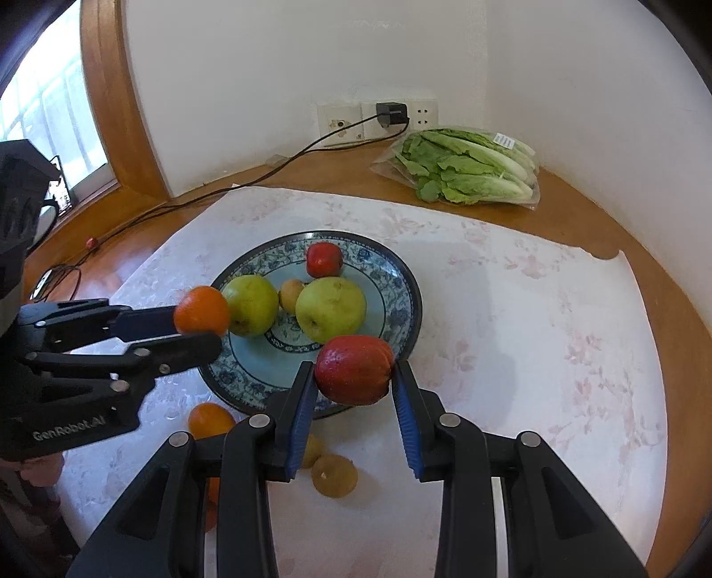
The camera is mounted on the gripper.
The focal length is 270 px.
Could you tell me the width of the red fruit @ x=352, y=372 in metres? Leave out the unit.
0.031
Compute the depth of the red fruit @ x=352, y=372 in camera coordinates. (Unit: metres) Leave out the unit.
0.105
